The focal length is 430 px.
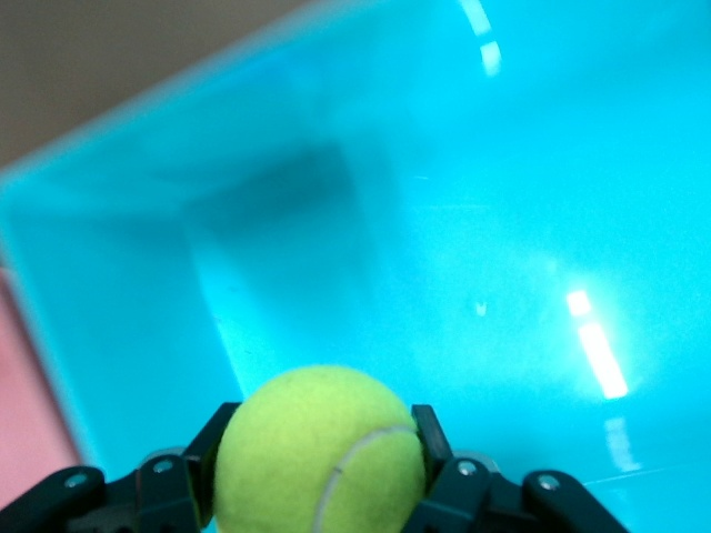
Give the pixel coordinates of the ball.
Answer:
[320,453]

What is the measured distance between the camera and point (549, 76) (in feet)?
0.693

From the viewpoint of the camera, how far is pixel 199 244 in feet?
0.865

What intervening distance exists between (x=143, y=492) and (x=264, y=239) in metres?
0.173

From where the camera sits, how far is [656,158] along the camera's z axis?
0.209m

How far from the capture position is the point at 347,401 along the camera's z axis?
0.129m

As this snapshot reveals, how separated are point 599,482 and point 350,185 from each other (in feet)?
0.703

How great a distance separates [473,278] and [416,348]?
0.052 meters

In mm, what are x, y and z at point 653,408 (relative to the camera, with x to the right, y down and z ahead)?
(156, 74, 224)

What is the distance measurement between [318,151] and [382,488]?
0.179 metres

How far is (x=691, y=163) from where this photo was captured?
20.7cm

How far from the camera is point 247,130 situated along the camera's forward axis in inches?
7.50

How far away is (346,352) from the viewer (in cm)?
25.7

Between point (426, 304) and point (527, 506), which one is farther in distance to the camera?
point (426, 304)

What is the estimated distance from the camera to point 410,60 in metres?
0.186

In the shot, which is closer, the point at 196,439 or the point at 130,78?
the point at 196,439

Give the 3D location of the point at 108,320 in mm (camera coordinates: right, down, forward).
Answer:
(-111, 23, 189)
